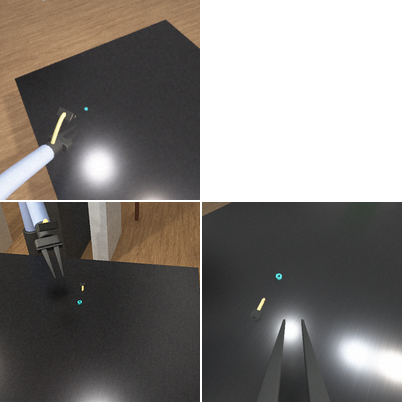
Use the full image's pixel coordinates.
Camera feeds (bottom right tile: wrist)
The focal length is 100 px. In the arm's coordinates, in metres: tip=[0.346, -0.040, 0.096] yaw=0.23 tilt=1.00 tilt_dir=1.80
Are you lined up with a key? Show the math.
Key: pixel (257, 312)
Spot straight below the gripper: (293, 325)
Offset right in the picture ~ -0.071 m
Offset up in the picture ~ 0.025 m
Picture right, in the arm's axes = (cos(yaw), sin(yaw)) = (cos(0.23), sin(0.23)) = (0.974, 0.228)
Picture up, in the arm's axes = (-sin(yaw), cos(yaw)) = (-0.228, 0.974)
Move = offset right * picture right + offset up * picture up = -0.071 * (0.974, 0.228) + 0.025 * (-0.228, 0.974) = (-0.075, 0.008) m
New position = tip + move = (0.346, -0.040) + (-0.075, 0.008) = (0.271, -0.032) m
Distance to move = sqrt((-0.075)**2 + 0.008**2) = 0.075 m
Lined up (within 0.02 m)? 0.075 >= 0.02, so no
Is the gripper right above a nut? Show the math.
Nut: pixel (278, 275)
Spot straight below the gripper: (293, 325)
Offset right in the picture ~ -0.037 m
Offset up in the picture ~ 0.115 m
Picture right, in the arm's axes = (cos(yaw), sin(yaw)) = (cos(0.23), sin(0.23)) = (0.974, 0.228)
Picture up, in the arm's axes = (-sin(yaw), cos(yaw)) = (-0.228, 0.974)
Move = offset right * picture right + offset up * picture up = -0.037 * (0.974, 0.228) + 0.115 * (-0.228, 0.974) = (-0.062, 0.104) m
New position = tip + move = (0.346, -0.040) + (-0.062, 0.104) = (0.284, 0.064) m
Distance to move = sqrt((-0.062)**2 + 0.104**2) = 0.121 m
Lined up (within 0.02 m)? 0.121 >= 0.02, so no
